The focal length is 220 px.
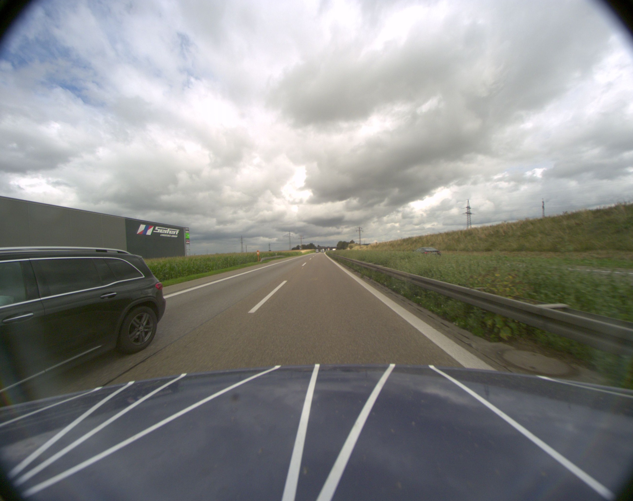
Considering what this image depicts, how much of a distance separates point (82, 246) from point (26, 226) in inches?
436

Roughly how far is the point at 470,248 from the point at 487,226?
6.77 metres

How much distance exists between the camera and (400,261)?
1031cm

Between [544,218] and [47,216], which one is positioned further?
[47,216]

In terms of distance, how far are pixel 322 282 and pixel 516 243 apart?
28558 mm

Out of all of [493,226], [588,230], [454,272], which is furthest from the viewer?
[493,226]

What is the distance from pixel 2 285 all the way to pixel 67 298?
505mm

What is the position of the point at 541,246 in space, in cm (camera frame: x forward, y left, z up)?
(2312, -2328, 63)

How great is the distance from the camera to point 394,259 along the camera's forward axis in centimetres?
1070

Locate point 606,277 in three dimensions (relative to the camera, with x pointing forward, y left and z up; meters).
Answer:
(3.64, -4.73, -0.40)

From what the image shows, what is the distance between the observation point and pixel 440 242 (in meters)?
45.4

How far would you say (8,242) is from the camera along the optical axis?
1606 inches

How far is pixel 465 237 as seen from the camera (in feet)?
127

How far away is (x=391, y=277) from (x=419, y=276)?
5.08 feet

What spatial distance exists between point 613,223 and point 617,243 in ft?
13.4

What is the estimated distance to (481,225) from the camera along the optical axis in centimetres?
3951

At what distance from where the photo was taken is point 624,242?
1711cm

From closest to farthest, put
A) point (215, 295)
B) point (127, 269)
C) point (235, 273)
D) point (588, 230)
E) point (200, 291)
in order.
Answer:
point (127, 269) → point (215, 295) → point (200, 291) → point (235, 273) → point (588, 230)

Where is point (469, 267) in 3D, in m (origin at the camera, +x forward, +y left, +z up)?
(5.88, -4.00, -0.38)

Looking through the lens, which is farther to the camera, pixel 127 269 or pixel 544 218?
pixel 544 218

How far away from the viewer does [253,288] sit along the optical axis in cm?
1010

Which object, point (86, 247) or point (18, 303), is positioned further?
point (86, 247)

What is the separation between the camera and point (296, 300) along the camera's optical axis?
7.60 m
